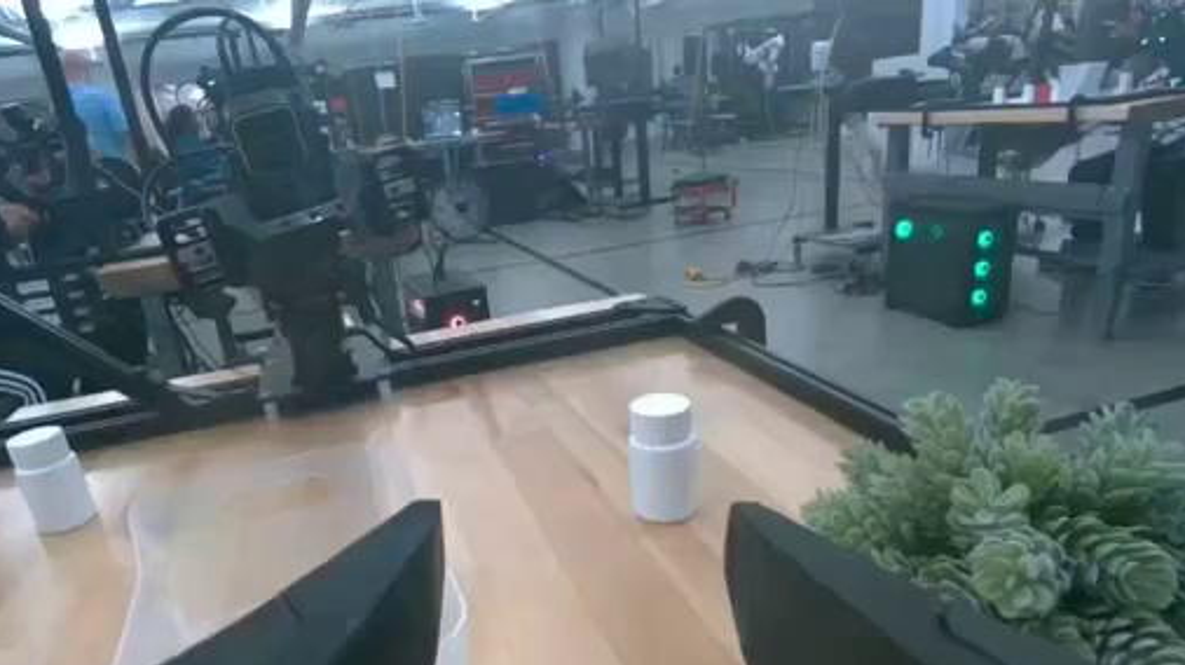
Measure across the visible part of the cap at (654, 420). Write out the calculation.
True size ≈ 3.6 cm
Opposite edges: (631, 420), (692, 420)
Size in the image = 692 - 631 = 61 px
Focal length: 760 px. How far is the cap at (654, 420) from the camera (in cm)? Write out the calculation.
Distance = focal length * true size / size in the image = 760 * 3.6 / 61 = 44.9 cm
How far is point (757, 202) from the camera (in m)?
4.931
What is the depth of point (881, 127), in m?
3.940
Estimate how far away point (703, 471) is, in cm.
51.6
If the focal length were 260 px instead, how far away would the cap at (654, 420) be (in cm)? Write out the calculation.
Distance = focal length * true size / size in the image = 260 * 3.6 / 61 = 15.3 cm
